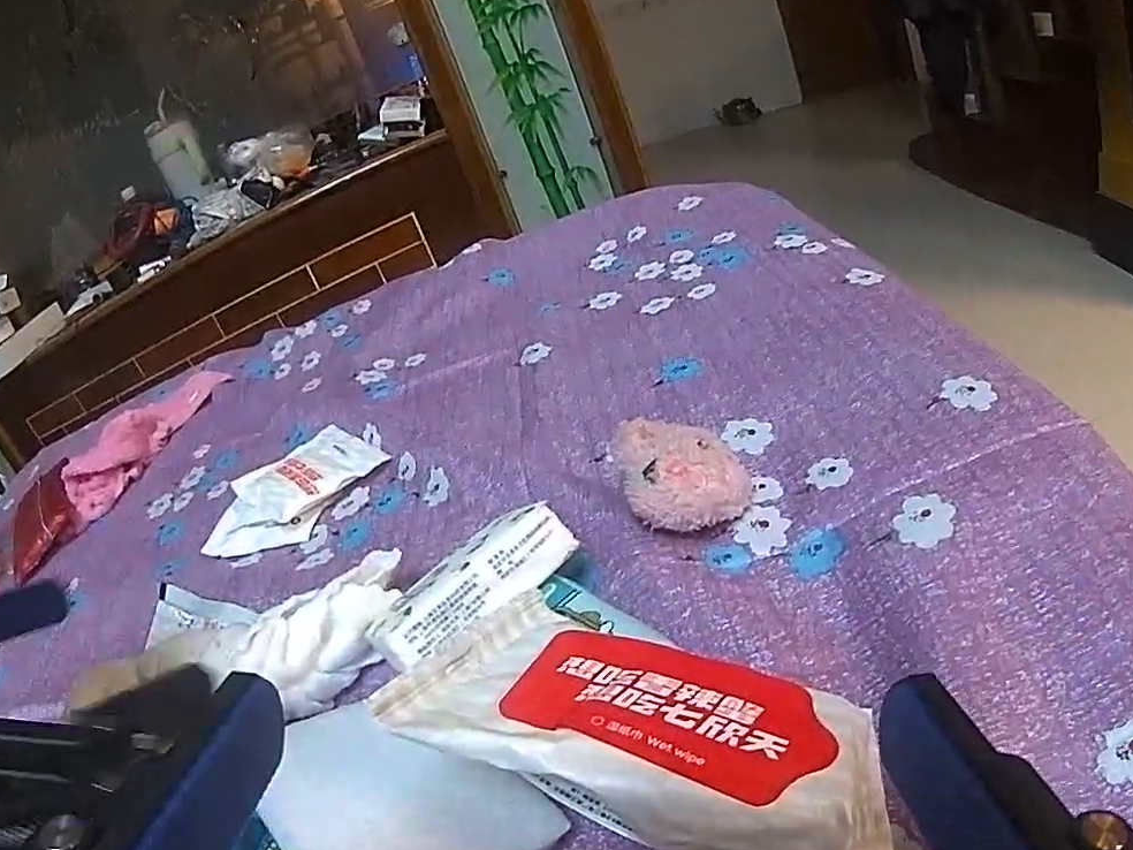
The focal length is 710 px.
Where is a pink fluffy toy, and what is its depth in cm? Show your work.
Pixel: (678, 471)
Opposite edges: (614, 468), (753, 491)
Size in the image = sqrt((753 - 614)^2 + (491 - 468)^2) = 141 px
Actual size ≈ 5.1 cm
Depth = focal length * actual size / size in the image = 710 * 5.1 / 141 = 25.7 cm
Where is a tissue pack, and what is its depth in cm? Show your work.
Pixel: (483, 579)
Opposite edges: (388, 661), (558, 516)
Size in the image = sqrt((558 - 388)^2 + (661 - 516)^2) = 223 px
Actual size ≈ 7.3 cm
Depth = focal length * actual size / size in the image = 710 * 7.3 / 223 = 23.2 cm
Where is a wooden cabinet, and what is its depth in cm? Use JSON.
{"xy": [219, 293], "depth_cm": 108.3}
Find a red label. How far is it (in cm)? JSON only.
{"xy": [689, 712], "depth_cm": 15.1}
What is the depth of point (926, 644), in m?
0.183
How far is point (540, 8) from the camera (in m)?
1.071
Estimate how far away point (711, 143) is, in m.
3.704
